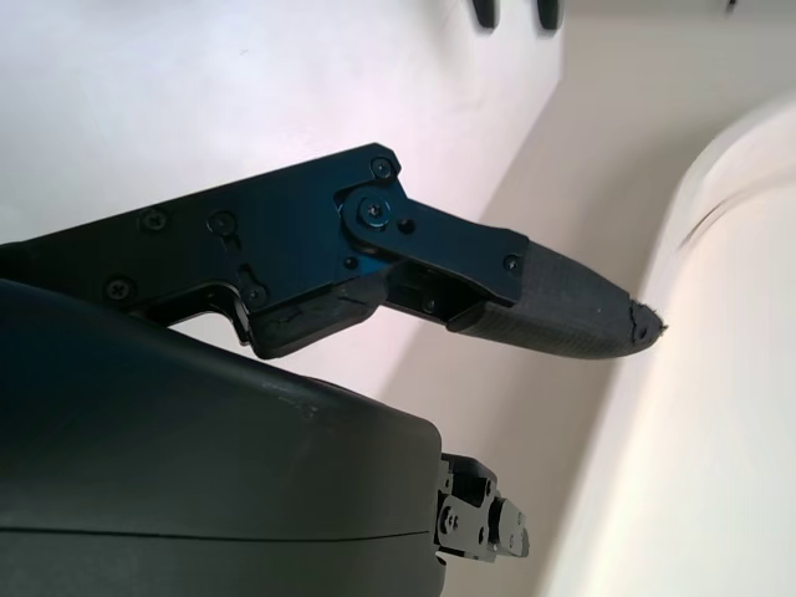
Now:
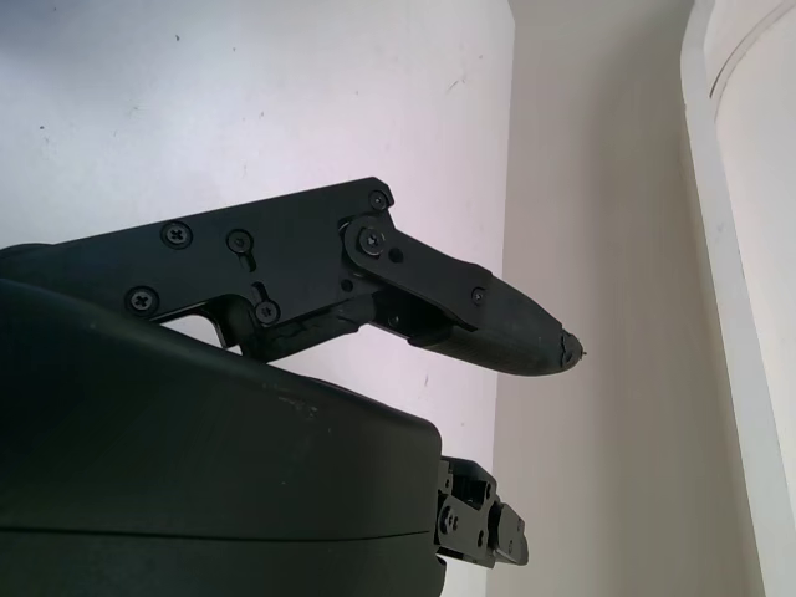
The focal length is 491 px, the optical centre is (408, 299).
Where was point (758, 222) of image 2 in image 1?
[684, 334]
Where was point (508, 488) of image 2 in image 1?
hidden
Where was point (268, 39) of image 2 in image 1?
out of view
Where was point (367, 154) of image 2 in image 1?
[336, 124]
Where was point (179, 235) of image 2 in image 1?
on the gripper
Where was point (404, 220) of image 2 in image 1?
hidden
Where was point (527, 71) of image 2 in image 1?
[550, 114]
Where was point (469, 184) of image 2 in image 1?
[440, 190]
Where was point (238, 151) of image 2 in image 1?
[200, 72]
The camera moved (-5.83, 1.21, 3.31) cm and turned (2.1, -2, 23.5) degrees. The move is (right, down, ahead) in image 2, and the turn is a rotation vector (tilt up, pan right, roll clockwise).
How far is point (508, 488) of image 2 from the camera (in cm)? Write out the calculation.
Match in image 1: hidden, so can't triangulate
Depth by eye ≈ 49.4 cm
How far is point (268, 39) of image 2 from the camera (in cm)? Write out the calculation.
Match in image 1: out of view, so can't triangulate
Depth by eye ≈ 25.9 cm
